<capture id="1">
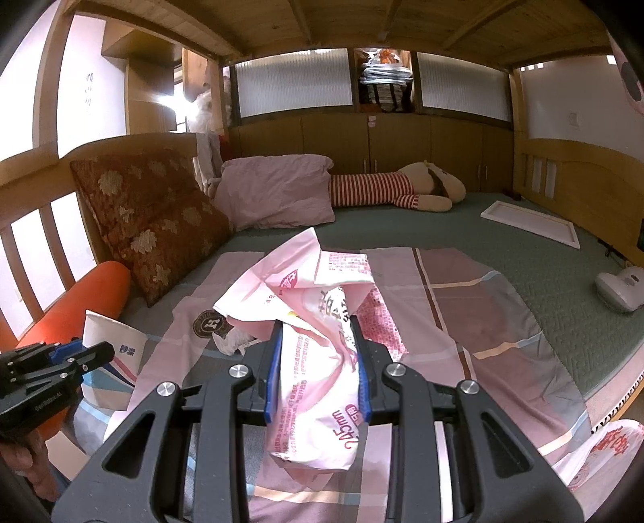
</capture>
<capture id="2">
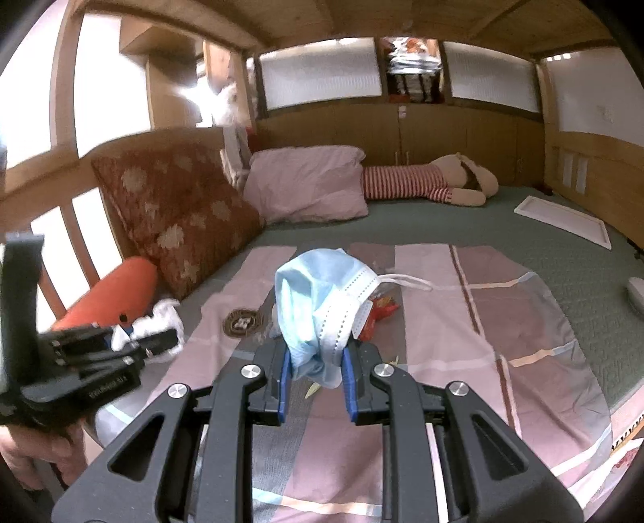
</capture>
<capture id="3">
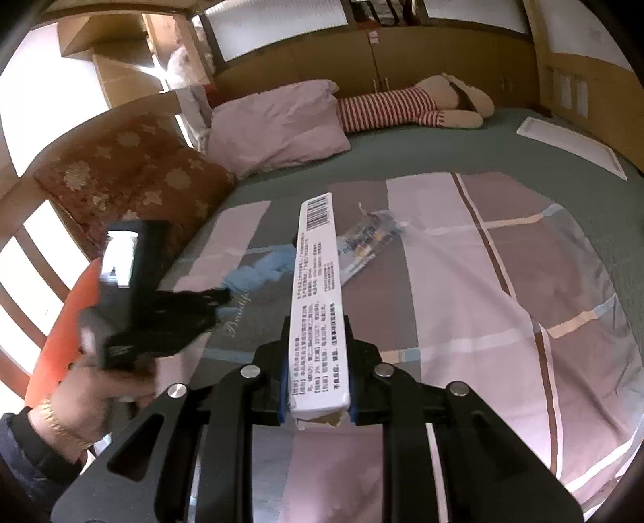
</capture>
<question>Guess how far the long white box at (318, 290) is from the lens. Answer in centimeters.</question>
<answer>10.4 cm</answer>
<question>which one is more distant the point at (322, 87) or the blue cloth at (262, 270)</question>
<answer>The point at (322, 87)</answer>
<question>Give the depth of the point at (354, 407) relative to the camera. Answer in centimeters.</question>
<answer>6.4 cm</answer>
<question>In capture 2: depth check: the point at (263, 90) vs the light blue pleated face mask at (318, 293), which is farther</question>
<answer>The point at (263, 90)</answer>
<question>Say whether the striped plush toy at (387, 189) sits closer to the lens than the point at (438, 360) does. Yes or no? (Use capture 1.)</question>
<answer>No</answer>
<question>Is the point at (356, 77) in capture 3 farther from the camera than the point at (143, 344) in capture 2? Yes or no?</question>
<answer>Yes</answer>
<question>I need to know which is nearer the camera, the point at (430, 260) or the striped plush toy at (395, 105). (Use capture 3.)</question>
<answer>The point at (430, 260)</answer>
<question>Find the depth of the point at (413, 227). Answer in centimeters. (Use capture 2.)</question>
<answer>72.8 cm</answer>
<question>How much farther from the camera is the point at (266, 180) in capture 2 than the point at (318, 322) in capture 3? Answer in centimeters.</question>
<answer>82.9 cm</answer>
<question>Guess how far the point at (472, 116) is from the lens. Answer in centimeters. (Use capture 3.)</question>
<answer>65.6 cm</answer>
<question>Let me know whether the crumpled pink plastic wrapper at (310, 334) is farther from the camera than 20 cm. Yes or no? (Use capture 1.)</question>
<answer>No</answer>
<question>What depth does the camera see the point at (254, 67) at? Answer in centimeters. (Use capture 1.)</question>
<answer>114.9 cm</answer>
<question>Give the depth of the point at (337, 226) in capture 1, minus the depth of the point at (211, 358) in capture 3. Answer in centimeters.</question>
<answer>57.6 cm</answer>
